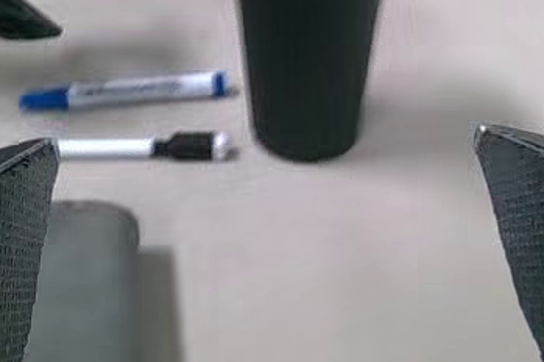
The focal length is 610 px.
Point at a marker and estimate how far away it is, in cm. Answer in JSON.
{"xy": [206, 85], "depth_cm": 37.5}
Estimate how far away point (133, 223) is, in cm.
28.4
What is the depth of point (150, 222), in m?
0.291
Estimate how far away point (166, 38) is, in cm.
44.4
